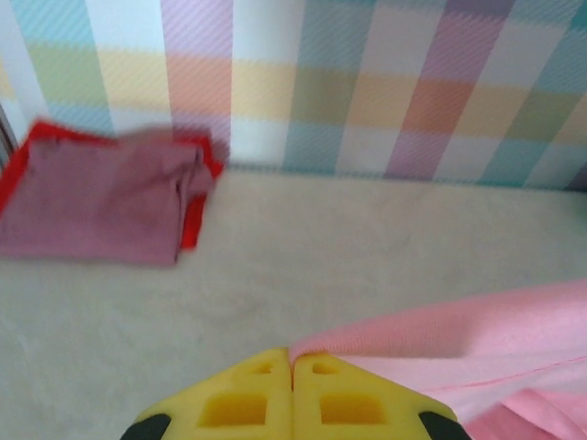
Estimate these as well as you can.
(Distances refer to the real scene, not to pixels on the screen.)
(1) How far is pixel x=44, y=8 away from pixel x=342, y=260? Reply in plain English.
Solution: About 481 mm apart.
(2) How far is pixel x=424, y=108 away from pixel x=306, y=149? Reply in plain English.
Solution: About 189 mm apart.
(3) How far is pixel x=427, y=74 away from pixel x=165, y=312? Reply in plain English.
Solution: About 468 mm apart.
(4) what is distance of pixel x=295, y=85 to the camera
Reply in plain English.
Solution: Depth: 560 mm.
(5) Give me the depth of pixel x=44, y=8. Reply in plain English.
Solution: Close to 472 mm.
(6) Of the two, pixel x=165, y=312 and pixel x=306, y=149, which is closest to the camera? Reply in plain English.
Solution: Pixel x=165, y=312, by the look of it.
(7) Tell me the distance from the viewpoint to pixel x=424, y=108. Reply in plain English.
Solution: I'd estimate 598 mm.
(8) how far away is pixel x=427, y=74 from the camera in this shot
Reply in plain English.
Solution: The camera is 558 mm from pixel x=427, y=74.
